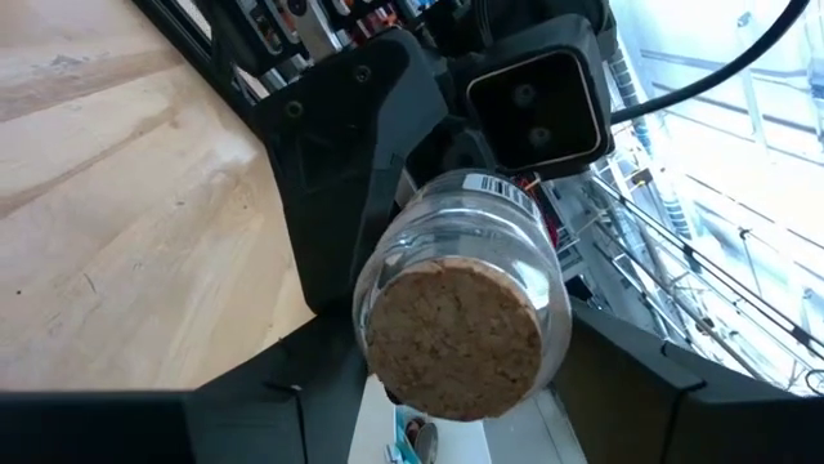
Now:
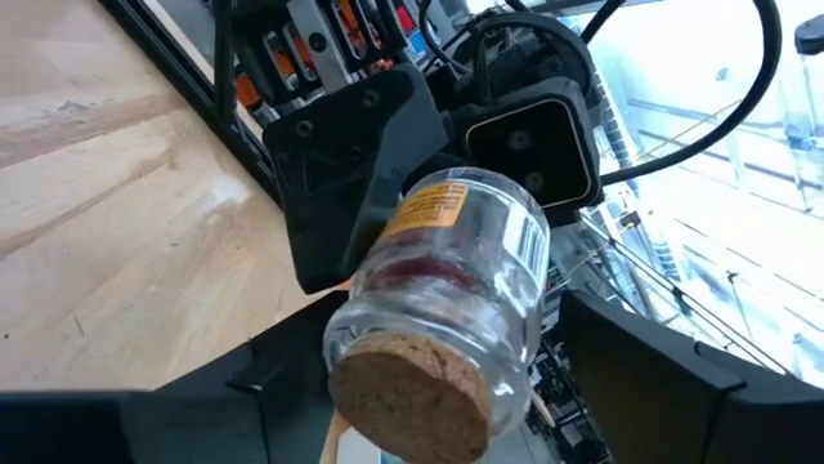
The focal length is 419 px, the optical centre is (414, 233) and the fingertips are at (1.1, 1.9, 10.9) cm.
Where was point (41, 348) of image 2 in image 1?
[54, 304]
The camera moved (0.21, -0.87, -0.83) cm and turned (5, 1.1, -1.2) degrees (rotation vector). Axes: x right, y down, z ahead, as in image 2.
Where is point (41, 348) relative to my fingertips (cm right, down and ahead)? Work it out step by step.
Match in image 1: (54, 304)
Lens distortion: small
Without the rotation = (54, 304) rotated by (-5, -1.1, 1.2) degrees = (31, 336)
Parallax in y = 336 - 348 = -12 px
Pixels from centre = 336 - 233 = 103 px
Depth = (focal length × move down - pixels from centre × move ahead) / parallax = (419 × (-0.87) - 103 × (-0.83)) / (-12) = (-364.53 - (-85.49)) / (-12) = -279.04 / (-12) = 23.3 cm
Right of the camera ≈ -21.0 cm
Down from the camera ≈ 6.5 cm
Offset = (right, down, depth) - fingertips = (-21.0, 6.5, 23.3) - (1.1, 1.9, 10.9) = (-22.1, 4.6, 12.4) cm
Is that point where the fingertips would close? no
